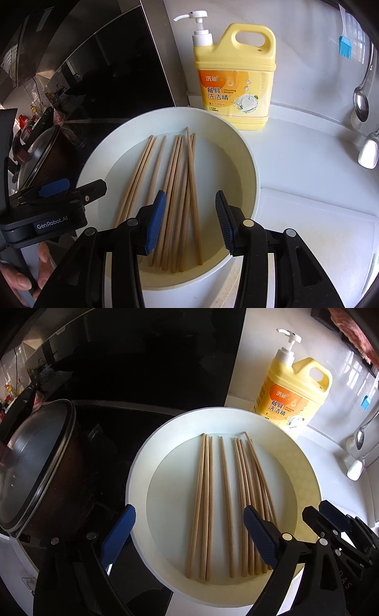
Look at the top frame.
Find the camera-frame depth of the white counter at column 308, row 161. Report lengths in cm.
22.3 centimeters.

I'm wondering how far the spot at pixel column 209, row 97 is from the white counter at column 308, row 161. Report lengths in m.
0.236 meters.

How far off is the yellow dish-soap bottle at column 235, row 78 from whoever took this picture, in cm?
20.1 centimeters.

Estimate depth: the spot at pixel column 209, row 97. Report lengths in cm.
25.1 centimeters.

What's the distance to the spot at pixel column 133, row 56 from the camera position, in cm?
22.3 centimeters.

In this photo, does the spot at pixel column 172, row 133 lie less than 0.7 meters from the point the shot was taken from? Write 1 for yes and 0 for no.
1

